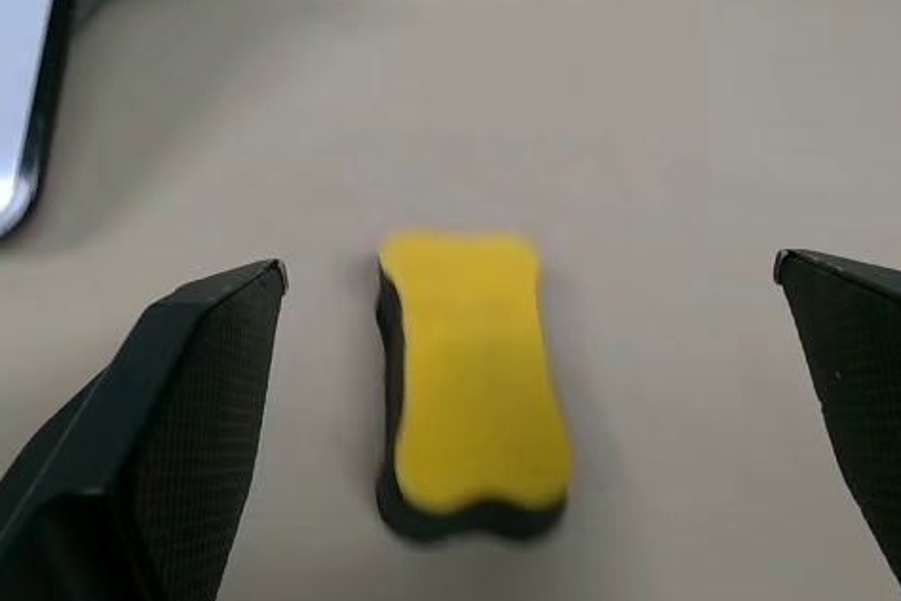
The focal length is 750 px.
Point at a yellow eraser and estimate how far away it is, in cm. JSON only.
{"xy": [478, 445], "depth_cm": 14.8}
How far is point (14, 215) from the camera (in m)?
0.18
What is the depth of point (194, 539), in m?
0.07
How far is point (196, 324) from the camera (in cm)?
7.4
